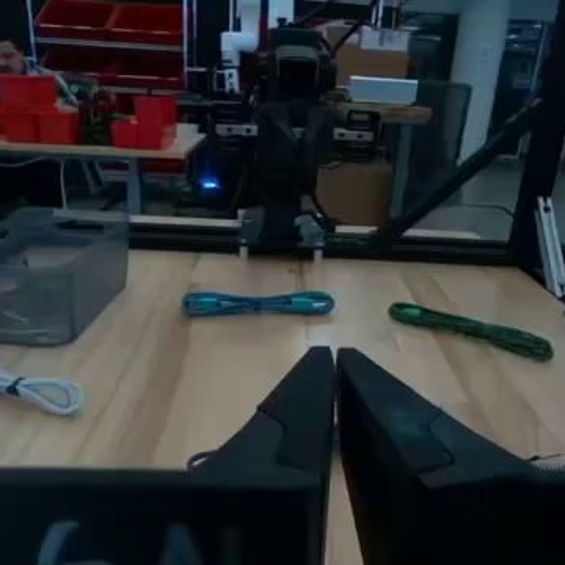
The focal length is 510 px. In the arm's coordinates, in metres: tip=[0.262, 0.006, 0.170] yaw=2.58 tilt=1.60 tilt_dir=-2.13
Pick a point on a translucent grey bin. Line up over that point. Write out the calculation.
Translucent grey bin: at (21, 295)
Spot straight below the gripper: below the picture
Gap right in the picture ≈ -0.253 m
Gap up in the picture ≈ 0.330 m
Picture right, in the arm's axes = (cos(yaw), sin(yaw)) = (cos(2.58), sin(2.58)) = (-0.846, 0.533)
Picture up, in the arm's axes = (-sin(yaw), cos(yaw)) = (-0.533, -0.846)
Move = gap right × picture right + gap up × picture up = -0.253 × (-0.846, 0.533) + 0.330 × (-0.533, -0.846) = (0.038, -0.414) m
Goal = tip + move = (0.262, 0.006) + (0.038, -0.414) = (0.300, -0.408) m
Length of the move = √(0.038² + (-0.414)²) = 0.416 m
Lined up already (within 0.02 m)? 0.416 ≥ 0.02, so no
